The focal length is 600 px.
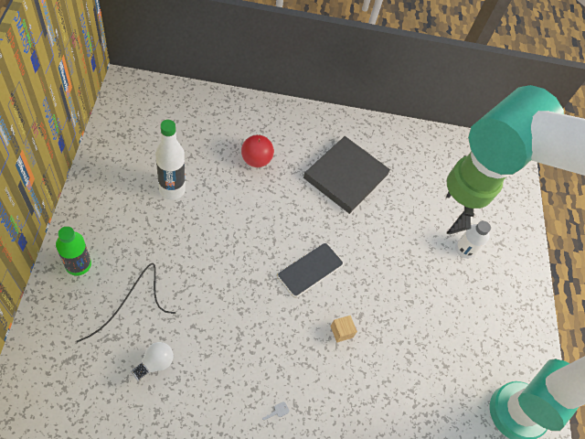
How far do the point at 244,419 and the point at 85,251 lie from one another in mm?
458

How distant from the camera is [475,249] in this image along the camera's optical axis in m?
1.352

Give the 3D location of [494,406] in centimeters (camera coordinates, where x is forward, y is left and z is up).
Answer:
(119.6, -40.2, -37.3)

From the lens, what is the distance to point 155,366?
3.699ft

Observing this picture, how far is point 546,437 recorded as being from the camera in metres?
1.205

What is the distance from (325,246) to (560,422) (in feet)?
1.886

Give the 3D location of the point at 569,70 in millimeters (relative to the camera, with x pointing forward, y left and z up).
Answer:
(1398, -643, 346)

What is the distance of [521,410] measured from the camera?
114.2 cm

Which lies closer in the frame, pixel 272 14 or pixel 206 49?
pixel 272 14

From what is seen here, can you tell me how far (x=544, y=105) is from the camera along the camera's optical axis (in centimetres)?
79.1

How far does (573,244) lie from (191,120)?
158.9cm

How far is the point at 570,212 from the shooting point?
93.29 inches

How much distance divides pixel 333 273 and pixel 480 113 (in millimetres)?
602

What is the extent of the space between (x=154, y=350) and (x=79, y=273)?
248mm

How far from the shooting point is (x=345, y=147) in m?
1.476

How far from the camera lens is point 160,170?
1.274m

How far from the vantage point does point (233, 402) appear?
3.784 ft

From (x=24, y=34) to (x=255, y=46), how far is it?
0.574 metres

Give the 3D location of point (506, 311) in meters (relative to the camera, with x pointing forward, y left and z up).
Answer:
(1.337, -0.478, -0.205)
